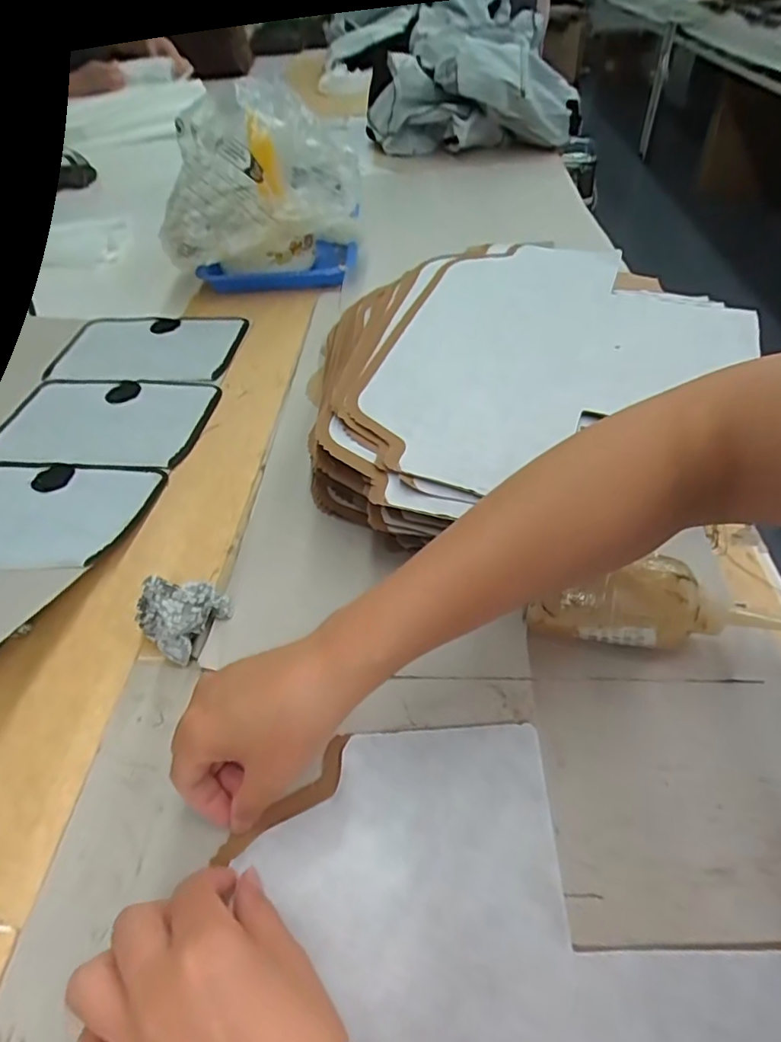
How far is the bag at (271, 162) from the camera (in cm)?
71.2
